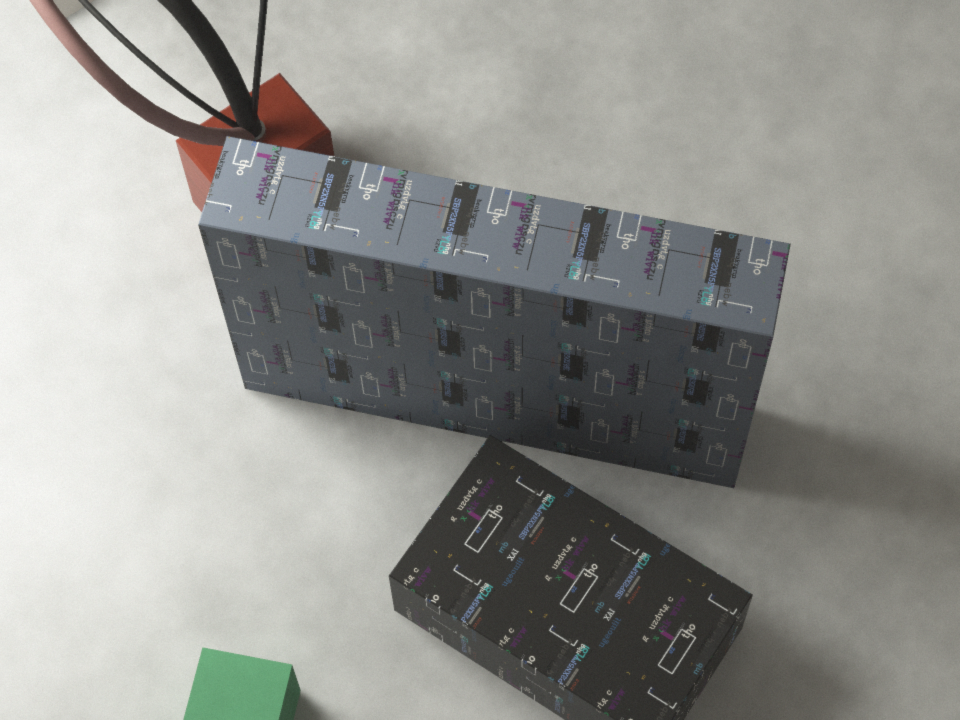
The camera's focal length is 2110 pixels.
Q1. How far is the box located at 566,595 from me, looking through this camera? Answer in m. Digits only.
A1. 1.14

Q2. How far away does pixel 604,23 sit from the point where this was shot? Answer in m. Digits only.
A2. 1.37

Q3. Which one is less deep in the scene, pixel 820,145 or pixel 625,574?
A3. pixel 625,574

Q4. How much further from the lens than pixel 614,343 is pixel 326,146? Answer in m. Digits only.
A4. 0.17

